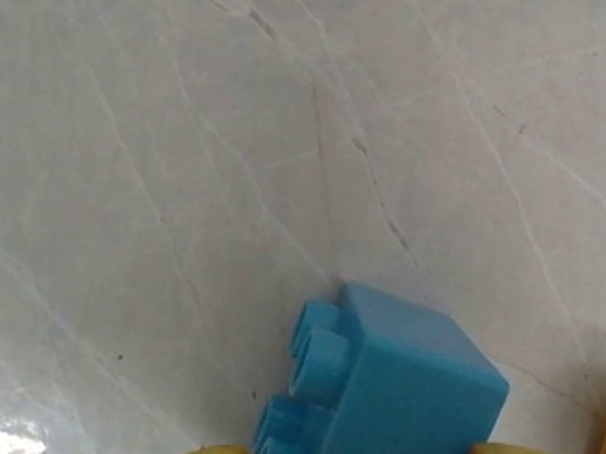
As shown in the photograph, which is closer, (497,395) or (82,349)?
(497,395)

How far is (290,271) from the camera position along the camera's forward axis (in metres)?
0.12

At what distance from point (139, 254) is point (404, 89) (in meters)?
0.05

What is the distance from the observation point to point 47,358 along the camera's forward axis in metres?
0.12

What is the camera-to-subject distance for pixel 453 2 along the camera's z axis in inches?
4.39

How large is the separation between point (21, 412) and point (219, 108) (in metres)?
0.06

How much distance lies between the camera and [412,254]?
117 mm

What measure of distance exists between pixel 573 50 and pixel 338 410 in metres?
0.07

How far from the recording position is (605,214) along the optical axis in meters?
0.12

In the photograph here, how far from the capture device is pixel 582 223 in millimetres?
117

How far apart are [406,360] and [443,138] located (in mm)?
40

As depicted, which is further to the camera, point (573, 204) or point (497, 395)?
point (573, 204)

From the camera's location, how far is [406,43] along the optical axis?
11.2 cm

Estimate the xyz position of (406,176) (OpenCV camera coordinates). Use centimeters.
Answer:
(1.7, -0.8, 11.5)

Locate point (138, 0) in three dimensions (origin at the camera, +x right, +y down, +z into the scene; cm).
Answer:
(-2.5, -3.4, 11.0)

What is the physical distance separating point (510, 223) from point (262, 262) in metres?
0.04

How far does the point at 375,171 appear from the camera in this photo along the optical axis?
0.12 m

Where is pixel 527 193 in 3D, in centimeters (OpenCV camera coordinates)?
(3.6, -0.5, 11.6)

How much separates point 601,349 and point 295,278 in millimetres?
53

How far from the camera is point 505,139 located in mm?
115

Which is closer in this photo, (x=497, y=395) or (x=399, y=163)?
(x=497, y=395)
